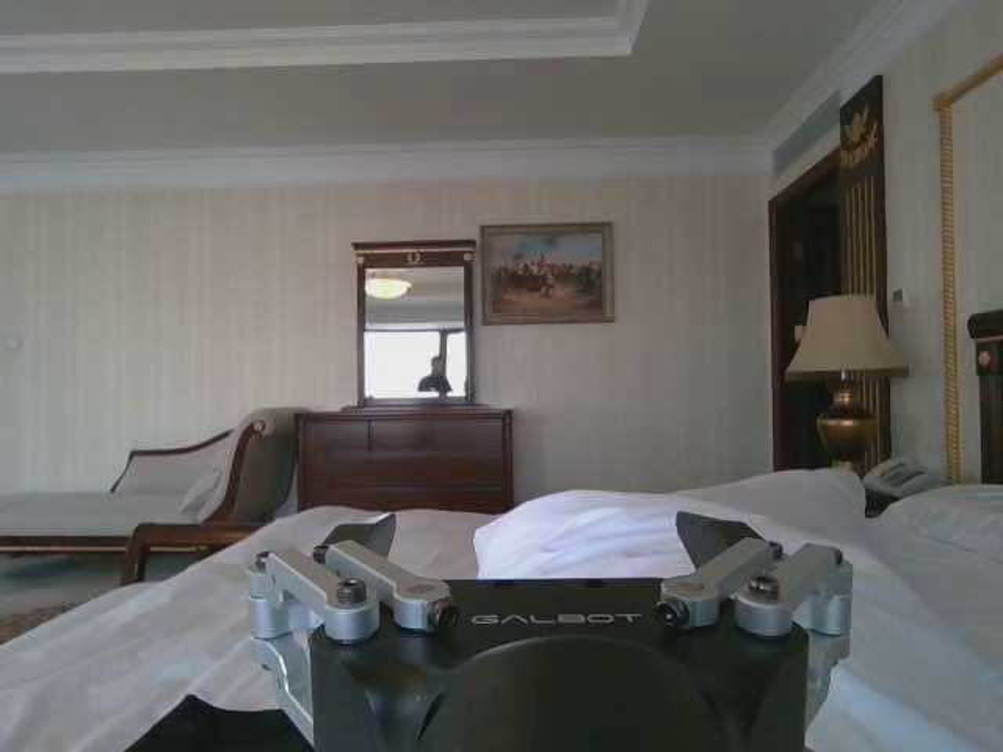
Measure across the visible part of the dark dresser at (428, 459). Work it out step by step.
Actual span ≈ 109.0 cm
Opposite edges: (298, 459), (511, 459)
Apparent span = 511 − 298 = 213 px
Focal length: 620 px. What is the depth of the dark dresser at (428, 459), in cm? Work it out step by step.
Distance from the camera = focal length × actual span ÷ apparent span = 620 × 109.0 ÷ 213 = 317.3 cm
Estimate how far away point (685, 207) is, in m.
3.570
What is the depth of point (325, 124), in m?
3.292
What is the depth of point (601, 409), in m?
3.567
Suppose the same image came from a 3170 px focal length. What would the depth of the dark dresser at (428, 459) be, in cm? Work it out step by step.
Distance from the camera = focal length × actual span ÷ apparent span = 3170 × 109.0 ÷ 213 = 1622.2 cm
